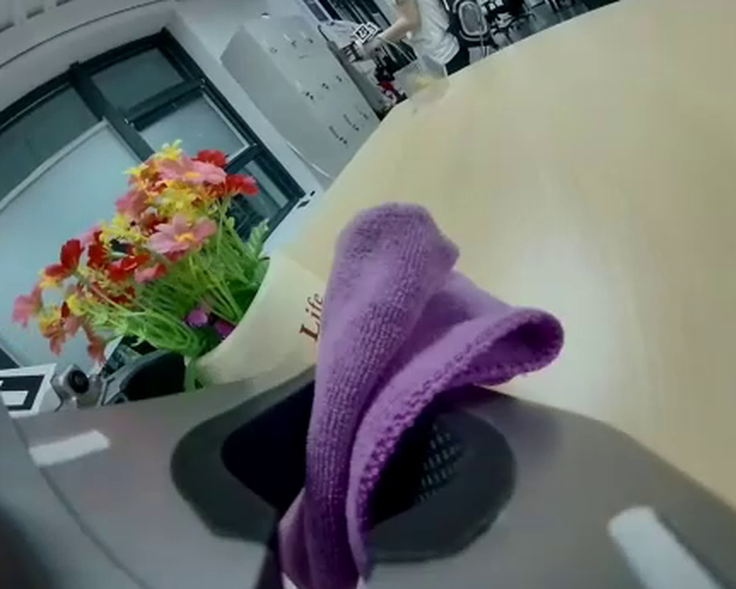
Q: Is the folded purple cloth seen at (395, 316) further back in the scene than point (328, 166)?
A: no
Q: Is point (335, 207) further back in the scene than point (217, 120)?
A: no
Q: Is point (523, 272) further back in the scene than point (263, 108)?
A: no
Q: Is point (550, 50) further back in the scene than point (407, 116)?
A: no
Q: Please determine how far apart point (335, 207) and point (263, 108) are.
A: 2.161 m
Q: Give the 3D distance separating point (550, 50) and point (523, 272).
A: 0.591 m
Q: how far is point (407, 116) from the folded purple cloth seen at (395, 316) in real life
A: 0.728 m
